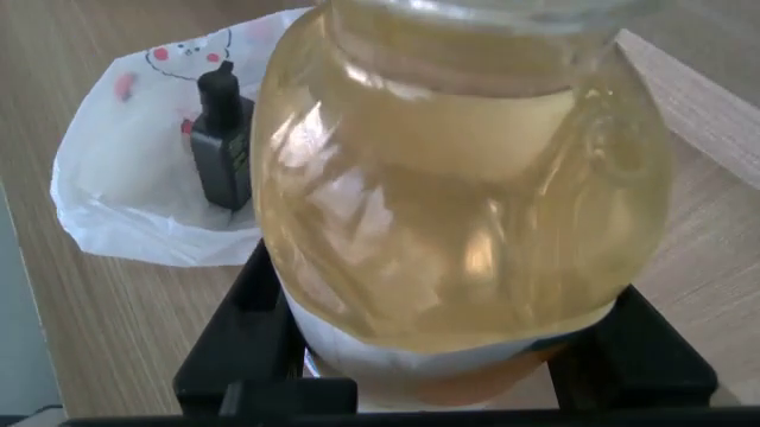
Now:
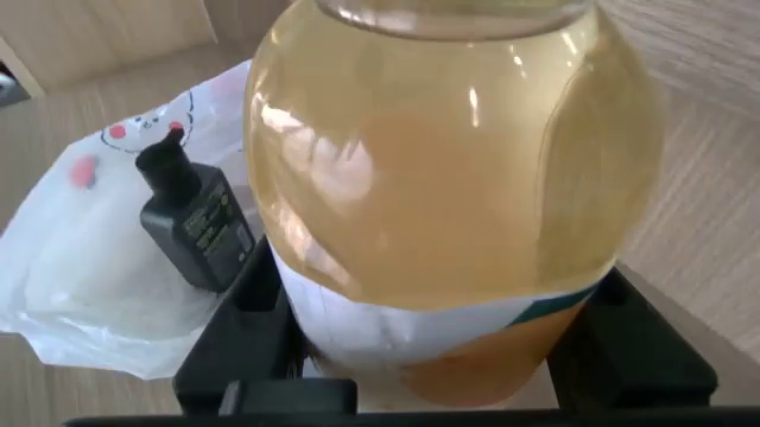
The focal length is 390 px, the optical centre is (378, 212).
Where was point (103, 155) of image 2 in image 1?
[141, 74]
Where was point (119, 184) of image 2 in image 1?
[150, 102]
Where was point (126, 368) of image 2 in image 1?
[157, 261]
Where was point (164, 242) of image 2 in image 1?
[203, 158]
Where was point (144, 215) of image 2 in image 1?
[193, 132]
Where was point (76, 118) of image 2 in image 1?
[64, 25]
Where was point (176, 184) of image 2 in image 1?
[226, 109]
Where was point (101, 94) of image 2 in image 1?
[89, 5]
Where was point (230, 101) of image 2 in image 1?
[265, 45]
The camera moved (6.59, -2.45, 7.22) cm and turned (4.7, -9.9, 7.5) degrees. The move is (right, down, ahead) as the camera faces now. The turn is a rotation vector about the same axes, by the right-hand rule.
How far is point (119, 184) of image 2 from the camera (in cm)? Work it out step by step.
Match in image 1: (150, 102)
Lens distortion: small
With the camera's turn undone = (150, 102) rotated by (-4.7, 9.9, -7.5) degrees = (227, 167)
Shift in x = 227 − 119 = 108 px
Pixels from centre = 227 − 378 = -151 px
Depth = (focal length × move right − pixels from centre × move ahead) / shift = (390 × 6.59 − (-151) × 7.22) / 108 = (2570.1 − (-1090.22)) / 108 = 3660.32 / 108 = 33.9 cm
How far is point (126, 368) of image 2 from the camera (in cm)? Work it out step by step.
Match in image 1: (157, 261)
Lens distortion: small
With the camera's turn undone = (157, 261) rotated by (-4.7, 9.9, -7.5) degrees = (246, 312)
Shift in x = 246 − 126 = 120 px
Pixels from centre = 246 − 378 = -132 px
Depth = (focal length × move right − pixels from centre × move ahead) / shift = (390 × 6.59 − (-132) × 7.22) / 120 = (2570.1 − (-953.04)) / 120 = 3523.14 / 120 = 29.4 cm
